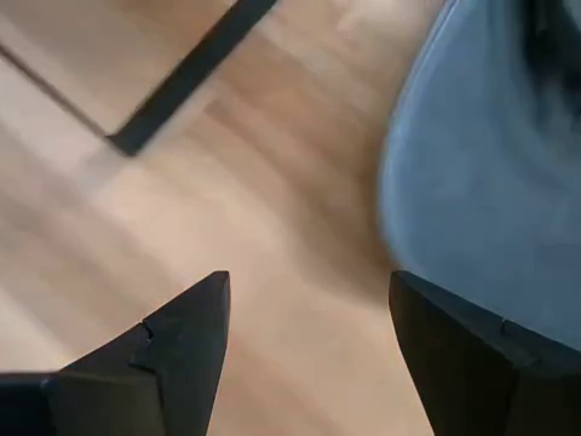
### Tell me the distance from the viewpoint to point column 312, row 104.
17.8 cm

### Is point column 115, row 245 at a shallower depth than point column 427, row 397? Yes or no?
No

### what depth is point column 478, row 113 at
17.2 cm

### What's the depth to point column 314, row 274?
16.5 cm

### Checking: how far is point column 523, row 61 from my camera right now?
17.6 cm

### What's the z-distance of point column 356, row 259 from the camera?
16.6 cm

